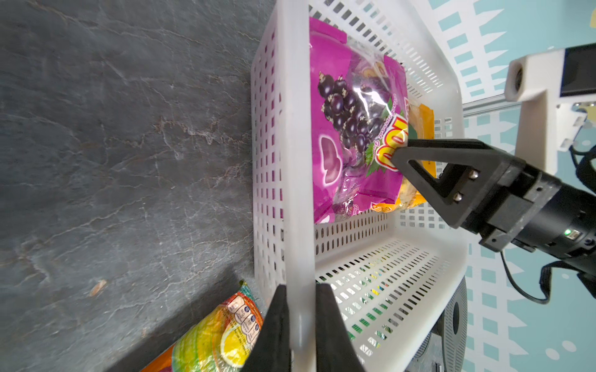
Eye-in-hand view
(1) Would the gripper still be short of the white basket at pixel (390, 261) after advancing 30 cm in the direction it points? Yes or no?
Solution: No
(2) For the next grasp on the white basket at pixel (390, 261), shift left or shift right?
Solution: Right
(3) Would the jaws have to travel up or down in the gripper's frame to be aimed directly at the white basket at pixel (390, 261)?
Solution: Down
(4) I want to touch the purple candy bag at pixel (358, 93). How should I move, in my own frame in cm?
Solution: 4.5 cm right, 7.1 cm up, 11.1 cm forward
